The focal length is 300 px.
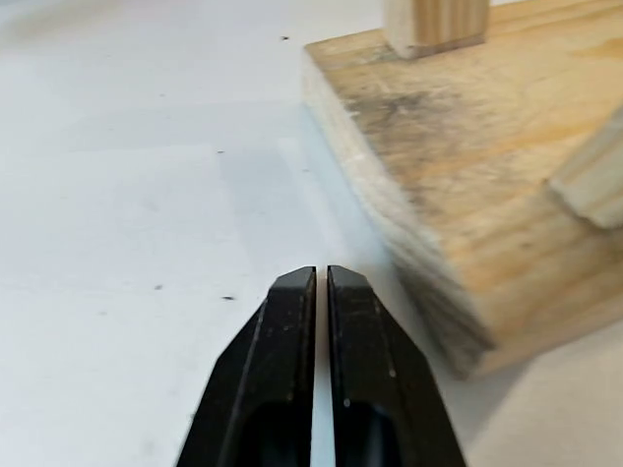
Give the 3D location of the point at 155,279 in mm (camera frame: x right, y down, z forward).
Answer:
(-48, 14, 93)

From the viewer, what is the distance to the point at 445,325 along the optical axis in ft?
0.24

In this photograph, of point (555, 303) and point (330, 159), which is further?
point (330, 159)

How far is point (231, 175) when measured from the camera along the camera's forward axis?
11.9cm

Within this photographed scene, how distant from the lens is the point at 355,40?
134mm

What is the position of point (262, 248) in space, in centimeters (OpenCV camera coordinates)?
(-1.6, 0.5, 9.8)

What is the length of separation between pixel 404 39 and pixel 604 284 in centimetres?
11.0

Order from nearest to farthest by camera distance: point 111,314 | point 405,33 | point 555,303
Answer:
point 555,303
point 111,314
point 405,33

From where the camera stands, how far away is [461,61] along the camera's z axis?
12.0 centimetres

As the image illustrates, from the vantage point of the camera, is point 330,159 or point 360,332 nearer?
point 360,332

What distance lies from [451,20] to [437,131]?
56 mm

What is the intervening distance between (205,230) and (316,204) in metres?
0.04

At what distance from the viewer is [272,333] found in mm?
64

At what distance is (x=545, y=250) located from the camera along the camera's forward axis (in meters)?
0.07

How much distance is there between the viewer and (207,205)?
11.0cm

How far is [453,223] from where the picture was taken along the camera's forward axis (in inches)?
2.98

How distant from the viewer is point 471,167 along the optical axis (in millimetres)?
87

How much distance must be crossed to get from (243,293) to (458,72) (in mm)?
112

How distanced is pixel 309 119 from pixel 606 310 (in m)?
0.12

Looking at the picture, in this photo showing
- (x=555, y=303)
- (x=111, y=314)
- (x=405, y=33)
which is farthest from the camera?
(x=405, y=33)

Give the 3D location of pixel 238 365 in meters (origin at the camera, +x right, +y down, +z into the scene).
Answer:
(-0.015, 0.027, 0.059)

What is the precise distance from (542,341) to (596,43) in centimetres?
13.1

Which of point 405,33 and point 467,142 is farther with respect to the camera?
point 405,33
